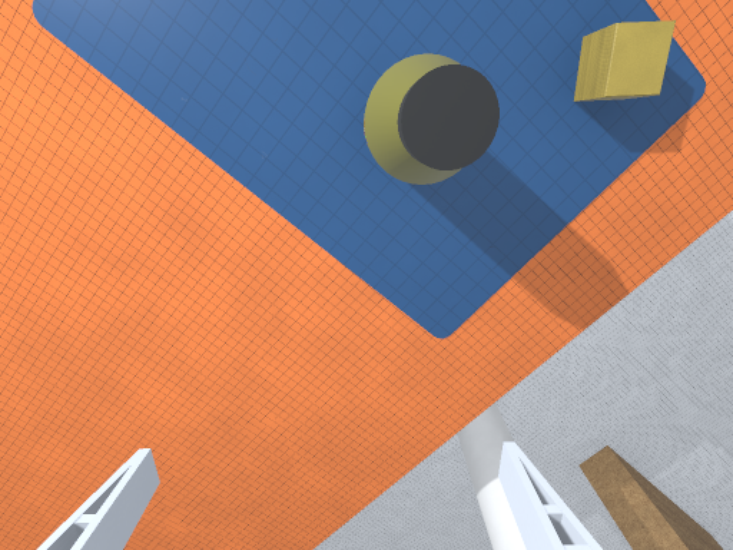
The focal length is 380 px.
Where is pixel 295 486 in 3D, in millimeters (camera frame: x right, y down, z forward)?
(-74, 222, 398)

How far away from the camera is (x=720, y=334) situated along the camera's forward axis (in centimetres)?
142.0

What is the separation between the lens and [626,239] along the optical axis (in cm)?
30.5

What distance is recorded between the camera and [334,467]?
390 millimetres

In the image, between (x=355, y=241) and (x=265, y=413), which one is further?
(x=265, y=413)

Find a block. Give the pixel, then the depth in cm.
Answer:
(623, 60), 22.6 cm

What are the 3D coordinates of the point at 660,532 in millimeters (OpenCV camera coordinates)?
(997, 871, 1285)

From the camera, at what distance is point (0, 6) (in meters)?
0.245

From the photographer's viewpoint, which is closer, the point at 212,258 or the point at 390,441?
the point at 212,258

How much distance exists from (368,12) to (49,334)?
0.367 meters

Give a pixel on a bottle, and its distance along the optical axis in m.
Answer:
[430, 118], 0.115 m

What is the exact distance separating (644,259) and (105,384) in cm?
48.6

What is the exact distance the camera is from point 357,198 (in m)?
0.291

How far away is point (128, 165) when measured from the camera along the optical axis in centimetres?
28.1

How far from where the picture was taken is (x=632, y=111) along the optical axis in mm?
270

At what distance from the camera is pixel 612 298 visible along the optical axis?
12.76 inches

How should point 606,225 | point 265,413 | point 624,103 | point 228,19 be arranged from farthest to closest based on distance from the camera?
point 265,413 → point 606,225 → point 624,103 → point 228,19

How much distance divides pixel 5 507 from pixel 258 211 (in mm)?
439

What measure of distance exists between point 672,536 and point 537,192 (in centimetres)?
160.3
